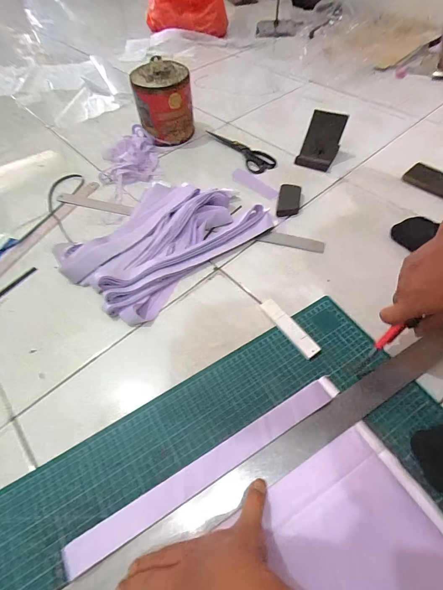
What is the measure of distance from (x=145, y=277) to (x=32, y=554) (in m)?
0.386

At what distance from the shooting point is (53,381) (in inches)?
17.36

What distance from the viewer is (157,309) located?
502 millimetres

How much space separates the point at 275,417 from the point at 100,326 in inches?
12.55

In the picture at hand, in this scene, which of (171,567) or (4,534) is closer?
(171,567)

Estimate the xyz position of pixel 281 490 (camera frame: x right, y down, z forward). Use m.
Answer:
(0.073, 0.237, 0.348)

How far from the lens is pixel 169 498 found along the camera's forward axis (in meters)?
0.342

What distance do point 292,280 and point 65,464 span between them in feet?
1.447

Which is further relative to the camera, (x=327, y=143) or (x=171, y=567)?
(x=327, y=143)

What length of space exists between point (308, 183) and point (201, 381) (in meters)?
0.514

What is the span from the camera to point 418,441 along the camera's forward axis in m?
0.373

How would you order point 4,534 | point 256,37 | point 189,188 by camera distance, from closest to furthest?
1. point 4,534
2. point 189,188
3. point 256,37

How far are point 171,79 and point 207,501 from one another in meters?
0.841

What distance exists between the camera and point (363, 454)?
36.3cm

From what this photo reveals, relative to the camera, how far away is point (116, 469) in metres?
0.369

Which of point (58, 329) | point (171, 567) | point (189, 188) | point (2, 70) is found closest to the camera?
point (171, 567)

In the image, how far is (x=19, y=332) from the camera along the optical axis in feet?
1.599

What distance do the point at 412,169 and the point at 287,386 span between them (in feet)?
1.990

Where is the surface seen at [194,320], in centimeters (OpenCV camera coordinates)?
(-4.7, 4.4, 49.6)

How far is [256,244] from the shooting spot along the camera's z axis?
57.8 cm

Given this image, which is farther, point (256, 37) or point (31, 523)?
point (256, 37)

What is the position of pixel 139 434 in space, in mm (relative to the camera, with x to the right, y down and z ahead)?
(-112, 190, 391)

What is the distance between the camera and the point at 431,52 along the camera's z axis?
0.982 metres
